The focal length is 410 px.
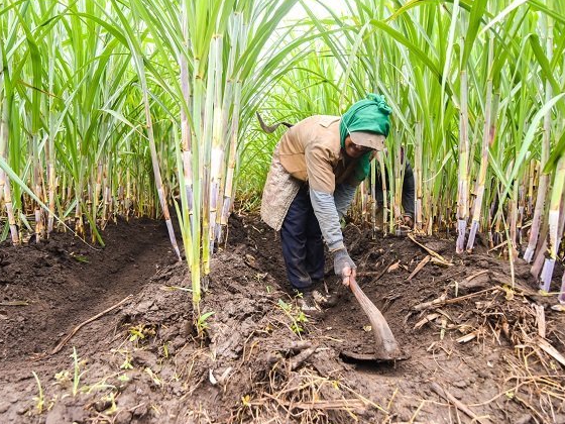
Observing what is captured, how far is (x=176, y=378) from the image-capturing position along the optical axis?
911mm

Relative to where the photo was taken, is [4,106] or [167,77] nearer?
[4,106]

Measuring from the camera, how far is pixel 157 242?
2521mm

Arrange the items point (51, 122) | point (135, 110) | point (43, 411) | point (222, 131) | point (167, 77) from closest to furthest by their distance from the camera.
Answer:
point (43, 411), point (222, 131), point (51, 122), point (135, 110), point (167, 77)

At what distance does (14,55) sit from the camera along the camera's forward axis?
1484mm

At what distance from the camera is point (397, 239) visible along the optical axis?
1.98 metres

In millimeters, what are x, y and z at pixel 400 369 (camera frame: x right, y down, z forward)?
(327, 439, 1147)

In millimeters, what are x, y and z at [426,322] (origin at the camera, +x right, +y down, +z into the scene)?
(454, 349, 1301)

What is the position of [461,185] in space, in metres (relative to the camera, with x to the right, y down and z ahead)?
(0.59, -0.09, 1.35)

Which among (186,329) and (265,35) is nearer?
(186,329)

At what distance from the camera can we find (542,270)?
1261 mm

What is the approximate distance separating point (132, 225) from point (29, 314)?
1335 mm

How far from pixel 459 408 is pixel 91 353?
2.86ft

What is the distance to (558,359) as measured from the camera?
0.98m

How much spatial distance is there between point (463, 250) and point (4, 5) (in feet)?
5.89

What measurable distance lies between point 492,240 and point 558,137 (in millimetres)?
648

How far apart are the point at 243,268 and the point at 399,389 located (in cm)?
69

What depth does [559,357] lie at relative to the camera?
0.98 metres

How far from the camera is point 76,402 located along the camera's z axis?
0.80 m

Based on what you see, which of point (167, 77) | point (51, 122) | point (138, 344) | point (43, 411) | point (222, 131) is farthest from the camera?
point (167, 77)

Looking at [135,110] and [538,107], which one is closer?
[538,107]

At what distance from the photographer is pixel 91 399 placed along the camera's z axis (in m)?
0.81

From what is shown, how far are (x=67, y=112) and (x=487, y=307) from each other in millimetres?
1590
